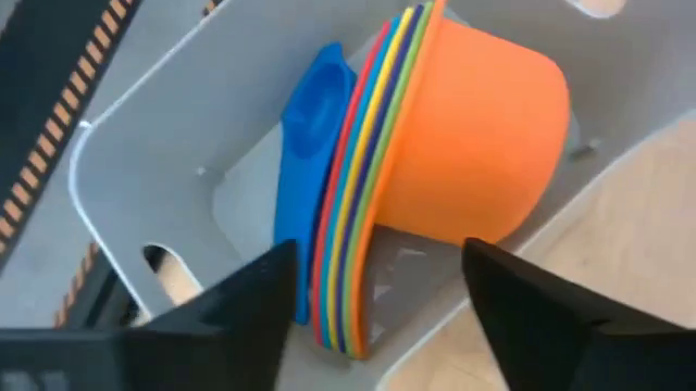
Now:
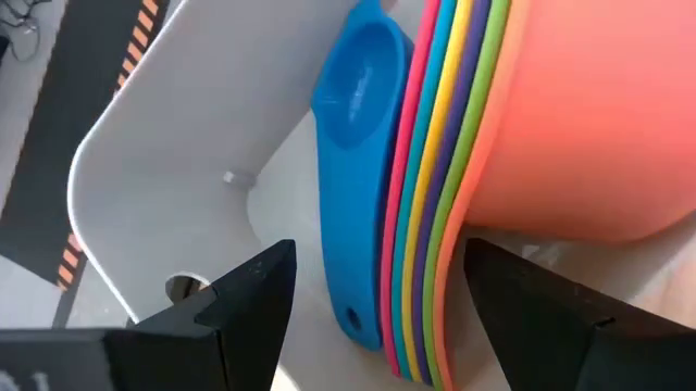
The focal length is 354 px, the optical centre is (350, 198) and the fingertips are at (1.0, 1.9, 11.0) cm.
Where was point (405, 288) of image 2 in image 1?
[331, 279]
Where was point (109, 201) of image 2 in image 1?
[108, 188]
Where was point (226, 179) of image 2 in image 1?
[198, 173]
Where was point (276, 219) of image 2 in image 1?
[237, 214]
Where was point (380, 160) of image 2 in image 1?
[322, 173]
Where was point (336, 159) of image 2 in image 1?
[294, 165]
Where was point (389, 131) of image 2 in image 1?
[331, 152]
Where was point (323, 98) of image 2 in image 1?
[291, 115]
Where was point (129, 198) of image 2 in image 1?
[123, 186]
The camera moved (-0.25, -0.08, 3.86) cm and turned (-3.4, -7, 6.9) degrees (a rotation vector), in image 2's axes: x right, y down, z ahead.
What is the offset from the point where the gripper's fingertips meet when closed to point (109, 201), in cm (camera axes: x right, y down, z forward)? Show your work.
In image 1: (108, 188)
Lens distortion: small
Corrected for the turn = (108, 188) rotated by (3.4, 7, -6.9) degrees = (166, 193)
Shift in x = 166 - 109 = 57 px
Pixels from centre = 166 - 350 = -184 px
Depth = (focal length · move right - pixels from centre · move ahead) / shift = (354 · (-0.25) - (-184) · 3.86) / 57 = (-88.5 - (-710.24)) / 57 = 621.74 / 57 = 10.9 cm
Right of the camera = (x - centre x) · depth / focal length = (109 - 350) · 10.9 / 354 = -7.4 cm
Down from the camera = (y - centre y) · depth / focal length = (201 - 198) · 10.9 / 354 = 0.1 cm
From the fingertips = (right, down, depth) - fingertips = (-7.4, 0.1, 10.9) - (1.0, 1.9, 11.0) = (-8.4, -1.8, -0.1) cm
Between the fingers? no
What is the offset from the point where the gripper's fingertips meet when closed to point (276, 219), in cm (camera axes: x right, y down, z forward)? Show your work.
In image 1: (237, 214)
Lens distortion: small, but the shift is too small to rely on once the turn is undone
Depth ≈ 16.0 cm
Right of the camera = (x - centre x) · depth / focal length = (276 - 350) · 16.0 / 354 = -3.3 cm
Down from the camera = (y - centre y) · depth / focal length = (219 - 198) · 16.0 / 354 = 0.9 cm
From the fingertips = (right, down, depth) - fingertips = (-3.3, 0.9, 16.0) - (1.0, 1.9, 11.0) = (-4.3, -1.0, 5.0) cm
Between the fingers? no
